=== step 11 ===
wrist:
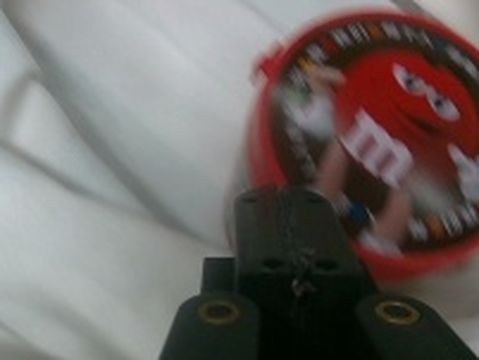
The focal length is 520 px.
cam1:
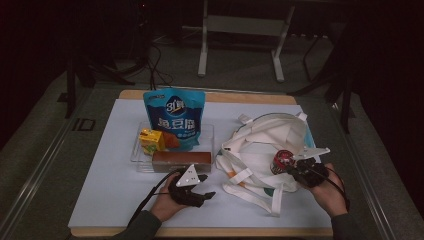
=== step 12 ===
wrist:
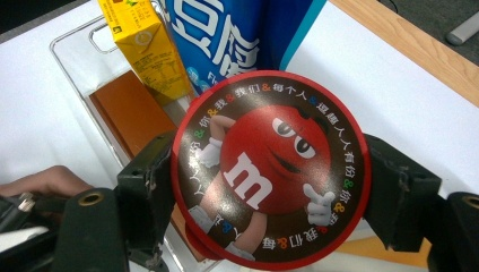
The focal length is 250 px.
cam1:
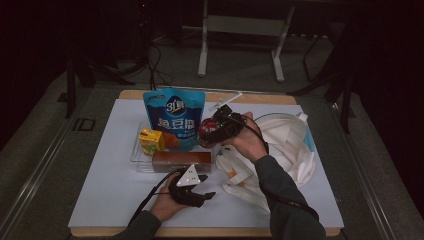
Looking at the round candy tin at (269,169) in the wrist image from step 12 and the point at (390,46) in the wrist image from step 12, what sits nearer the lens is the round candy tin at (269,169) in the wrist image from step 12.
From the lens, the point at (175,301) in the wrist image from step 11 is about 13.7 cm away.
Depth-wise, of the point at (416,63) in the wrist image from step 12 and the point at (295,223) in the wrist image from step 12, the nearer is the point at (295,223) in the wrist image from step 12.
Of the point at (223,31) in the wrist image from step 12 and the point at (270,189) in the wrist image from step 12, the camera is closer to the point at (270,189) in the wrist image from step 12.
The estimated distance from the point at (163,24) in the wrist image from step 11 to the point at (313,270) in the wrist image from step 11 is 15.6 cm.
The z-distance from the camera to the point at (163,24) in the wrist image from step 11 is 20.9 cm.
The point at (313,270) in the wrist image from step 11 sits 7.9 cm from the camera.
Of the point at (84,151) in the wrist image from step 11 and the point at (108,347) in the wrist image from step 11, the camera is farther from the point at (84,151) in the wrist image from step 11.
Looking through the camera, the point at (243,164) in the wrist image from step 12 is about 8.2 cm away.
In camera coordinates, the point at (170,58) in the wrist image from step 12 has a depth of 23.5 cm.
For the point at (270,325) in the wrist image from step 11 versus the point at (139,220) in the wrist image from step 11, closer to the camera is the point at (270,325) in the wrist image from step 11.
